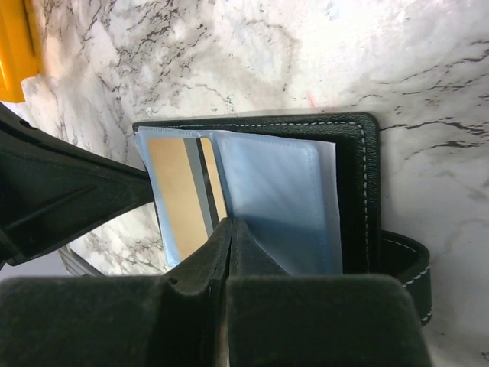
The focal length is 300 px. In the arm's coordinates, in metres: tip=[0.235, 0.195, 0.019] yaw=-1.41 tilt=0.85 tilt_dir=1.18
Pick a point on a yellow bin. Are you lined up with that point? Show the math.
Yellow bin: at (19, 42)
Going straight down, the gripper lands at: (245, 218)
Error right in the picture ≈ -0.260 m
Error up in the picture ≈ 0.082 m
Picture right, in the arm's axes = (cos(yaw), sin(yaw)) = (cos(-1.41), sin(-1.41)) = (0.160, -0.987)
Picture up, in the arm's axes = (-sin(yaw), cos(yaw)) = (0.987, 0.160)
Move = error right × picture right + error up × picture up = -0.260 × (0.160, -0.987) + 0.082 × (0.987, 0.160) = (0.039, 0.270) m
Goal = tip + move = (0.235, 0.195) + (0.039, 0.270) = (0.274, 0.465) m
Length of the move = √(0.039² + 0.270²) = 0.273 m
Lined up (within 0.02 m)? 0.273 ≥ 0.02, so no
